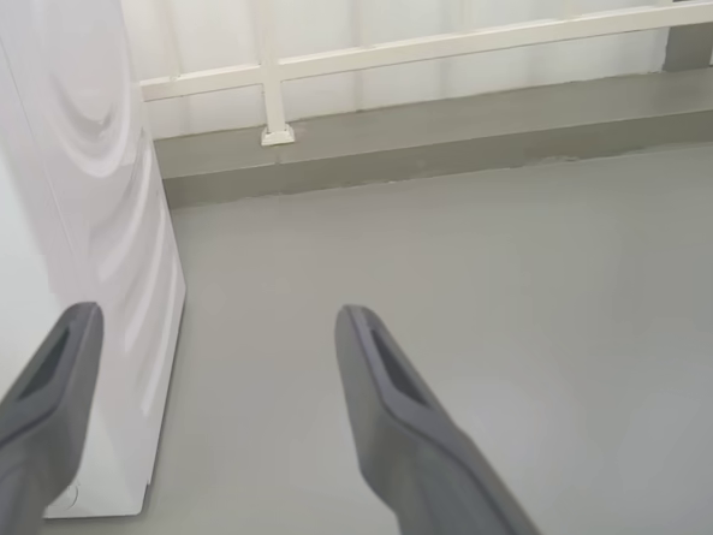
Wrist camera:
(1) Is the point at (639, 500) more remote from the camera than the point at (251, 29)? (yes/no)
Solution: No.
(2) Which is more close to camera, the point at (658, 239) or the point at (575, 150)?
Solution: point at (658, 239)
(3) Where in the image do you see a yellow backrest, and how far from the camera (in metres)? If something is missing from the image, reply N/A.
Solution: N/A
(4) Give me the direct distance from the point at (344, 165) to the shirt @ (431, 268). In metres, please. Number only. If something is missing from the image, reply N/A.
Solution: N/A
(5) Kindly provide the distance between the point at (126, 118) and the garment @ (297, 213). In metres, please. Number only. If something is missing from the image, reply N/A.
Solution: N/A
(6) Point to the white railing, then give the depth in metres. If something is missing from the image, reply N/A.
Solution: (511, 36), 1.334 metres
